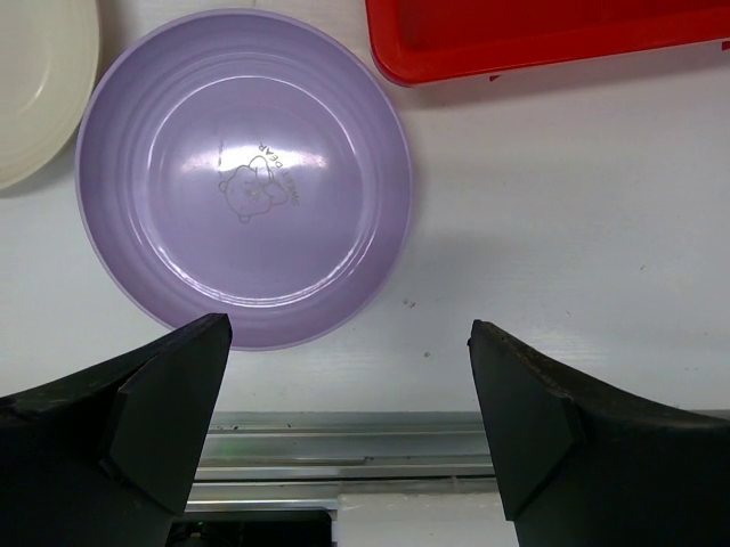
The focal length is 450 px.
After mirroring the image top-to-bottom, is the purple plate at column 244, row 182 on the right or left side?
Left
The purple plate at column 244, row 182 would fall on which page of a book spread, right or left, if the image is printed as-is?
Left
